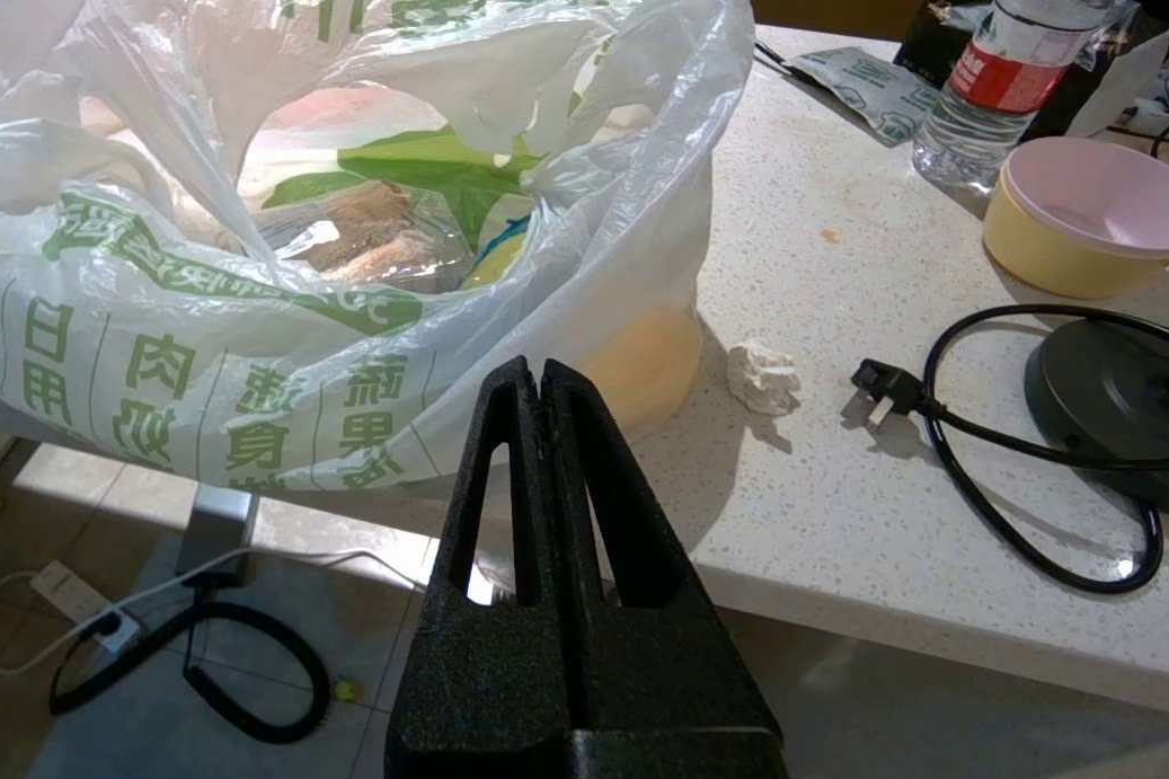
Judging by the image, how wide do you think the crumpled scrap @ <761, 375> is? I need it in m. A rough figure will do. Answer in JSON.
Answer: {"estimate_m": 0.04}
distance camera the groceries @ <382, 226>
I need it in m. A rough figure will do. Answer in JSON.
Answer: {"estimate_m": 0.46}
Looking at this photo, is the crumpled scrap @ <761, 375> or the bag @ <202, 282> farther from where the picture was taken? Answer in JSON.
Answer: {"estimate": "crumpled scrap"}
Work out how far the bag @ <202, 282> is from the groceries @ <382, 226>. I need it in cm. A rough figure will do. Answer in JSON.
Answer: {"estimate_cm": 16}
